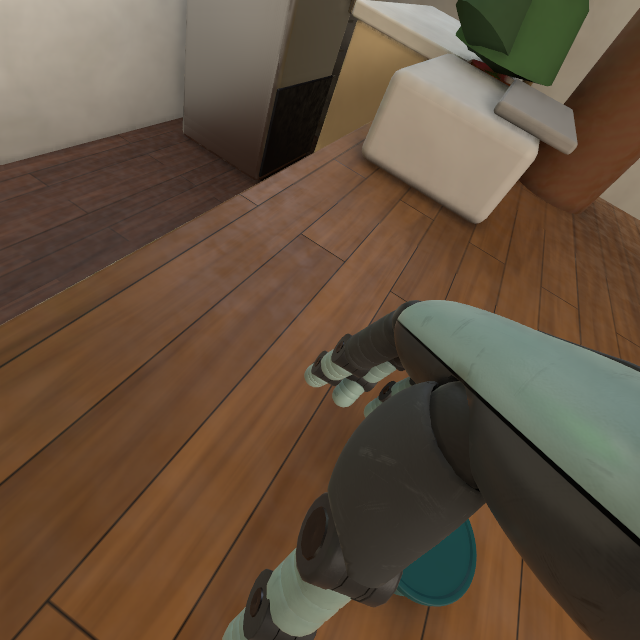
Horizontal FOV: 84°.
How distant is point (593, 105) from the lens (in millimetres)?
1057

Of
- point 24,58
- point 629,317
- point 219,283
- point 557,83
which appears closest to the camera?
point 219,283

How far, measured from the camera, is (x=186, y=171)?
2.228 m

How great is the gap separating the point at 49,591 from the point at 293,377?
11.66 inches

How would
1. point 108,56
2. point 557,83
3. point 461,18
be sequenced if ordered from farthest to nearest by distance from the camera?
point 557,83 → point 108,56 → point 461,18

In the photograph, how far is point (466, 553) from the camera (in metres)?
0.349

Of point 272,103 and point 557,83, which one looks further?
point 557,83

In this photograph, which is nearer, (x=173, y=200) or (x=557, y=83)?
(x=173, y=200)

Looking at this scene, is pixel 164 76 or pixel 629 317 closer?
pixel 629 317

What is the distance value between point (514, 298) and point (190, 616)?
0.777 m

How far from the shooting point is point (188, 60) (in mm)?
2099

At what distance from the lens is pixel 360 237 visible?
0.723 metres

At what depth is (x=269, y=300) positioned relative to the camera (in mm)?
539

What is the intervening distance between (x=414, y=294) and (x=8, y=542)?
2.032 ft

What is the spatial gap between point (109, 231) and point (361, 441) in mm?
2009

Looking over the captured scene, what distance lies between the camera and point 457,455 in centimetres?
6.9

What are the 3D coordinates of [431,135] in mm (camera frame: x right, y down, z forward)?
(264, -436, 833)

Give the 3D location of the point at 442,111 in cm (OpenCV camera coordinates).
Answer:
(27.7, -47.1, 79.5)

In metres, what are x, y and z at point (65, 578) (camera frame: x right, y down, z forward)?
(-0.207, 0.210, 0.286)

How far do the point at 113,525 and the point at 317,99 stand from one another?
2.716 meters

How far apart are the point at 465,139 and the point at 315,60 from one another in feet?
5.885

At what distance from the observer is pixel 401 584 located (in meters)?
0.313

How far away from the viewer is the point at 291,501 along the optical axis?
0.377 metres
